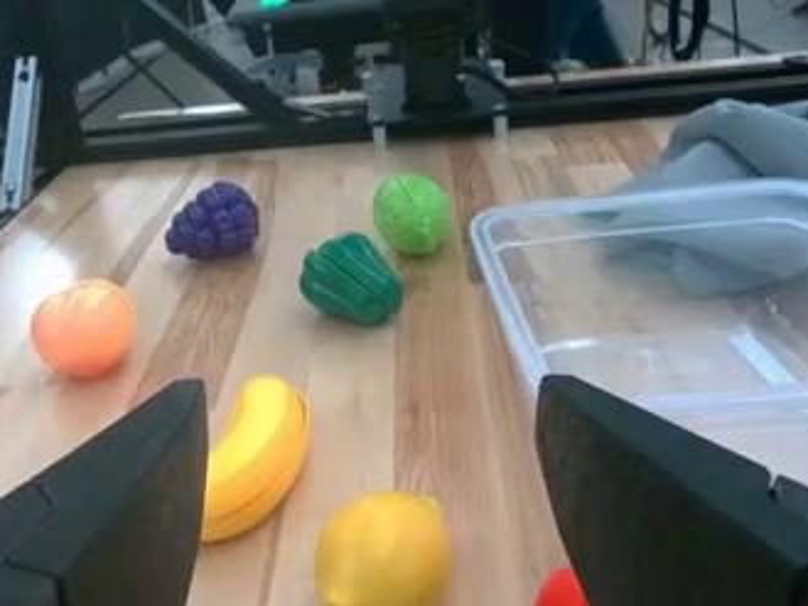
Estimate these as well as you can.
<question>If the image were displayed upside down on a monitor, which of the lemon at (384, 548) or the banana at (259, 452) would a viewer see further down the screen?</question>
<answer>The banana.</answer>
<question>To start with the leftmost of the two items in the image, which should the arm pick up, the lemon at (384, 548) or the banana at (259, 452)?</question>
<answer>The banana.</answer>
<question>Sweeping across the image from its right edge, which of the lemon at (384, 548) or the banana at (259, 452) would the gripper draw level with first?</question>
<answer>The lemon.</answer>
